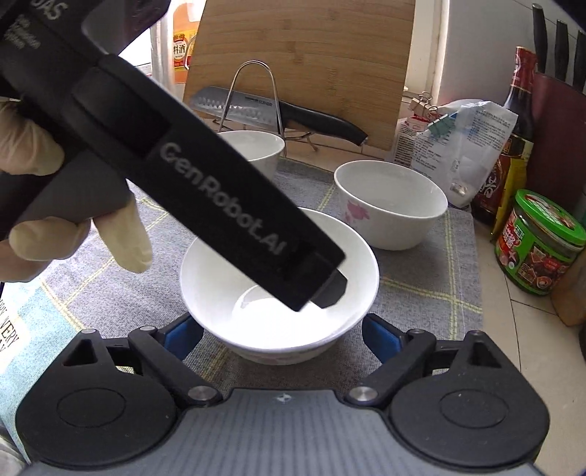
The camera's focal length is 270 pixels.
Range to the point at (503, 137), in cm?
Roughly 21.5cm
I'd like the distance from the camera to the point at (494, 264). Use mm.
Roughly 235mm
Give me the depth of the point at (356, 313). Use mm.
Roughly 131mm
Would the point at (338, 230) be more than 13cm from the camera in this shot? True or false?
True
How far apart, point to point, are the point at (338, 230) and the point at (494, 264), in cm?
Roughly 21.0cm
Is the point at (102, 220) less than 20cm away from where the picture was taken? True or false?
True
